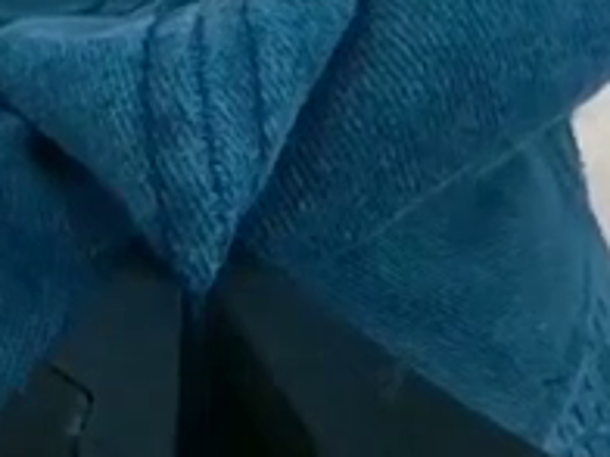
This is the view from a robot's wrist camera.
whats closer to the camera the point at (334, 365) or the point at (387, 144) The point at (334, 365).
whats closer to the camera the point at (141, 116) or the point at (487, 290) The point at (141, 116).
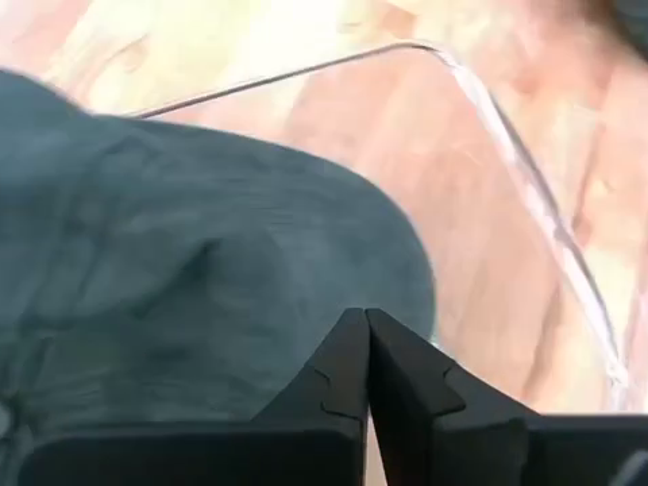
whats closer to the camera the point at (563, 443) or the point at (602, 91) The point at (563, 443).
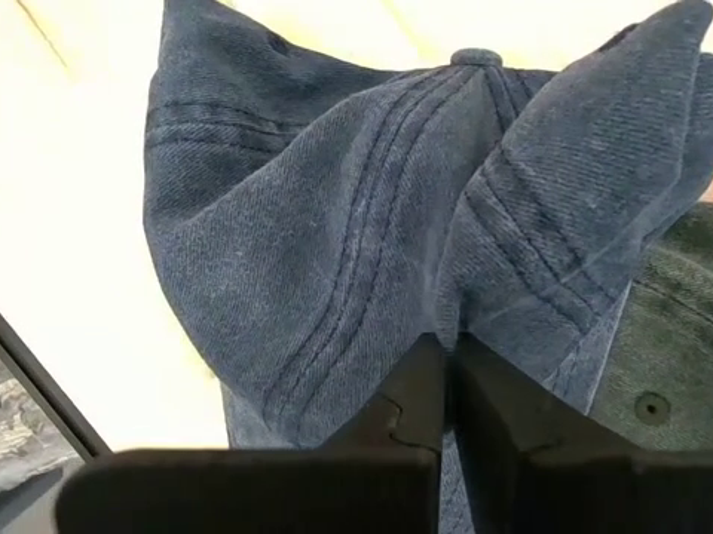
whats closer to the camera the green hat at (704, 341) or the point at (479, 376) The point at (479, 376).
